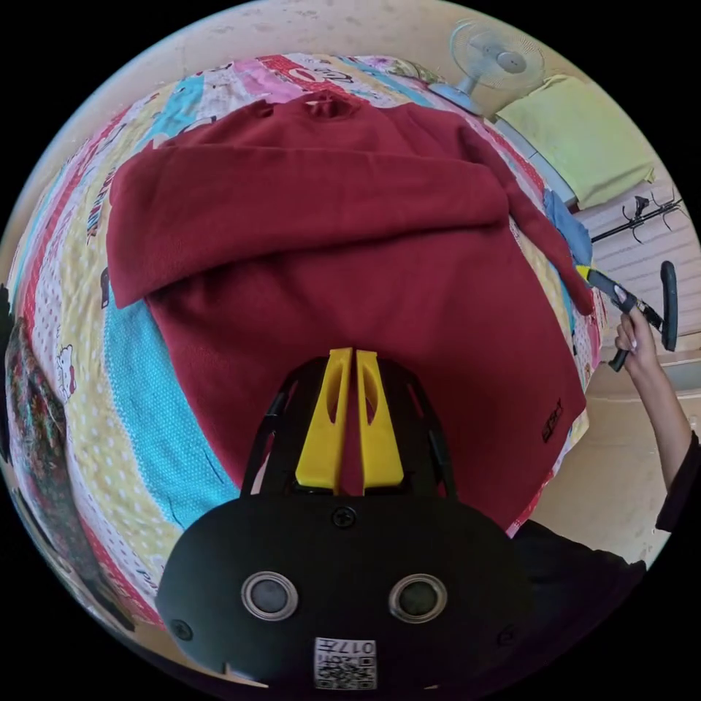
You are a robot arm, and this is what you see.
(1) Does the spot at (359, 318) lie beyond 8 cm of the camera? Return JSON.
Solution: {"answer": true}
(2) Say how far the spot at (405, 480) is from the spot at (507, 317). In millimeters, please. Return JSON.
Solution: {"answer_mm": 214}
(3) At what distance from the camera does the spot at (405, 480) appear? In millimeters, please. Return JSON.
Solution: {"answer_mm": 62}
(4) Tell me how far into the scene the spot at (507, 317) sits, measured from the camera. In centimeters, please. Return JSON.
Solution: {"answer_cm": 18.7}
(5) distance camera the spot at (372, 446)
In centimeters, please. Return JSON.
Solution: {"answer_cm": 7.1}
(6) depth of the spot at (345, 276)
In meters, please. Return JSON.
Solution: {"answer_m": 0.153}
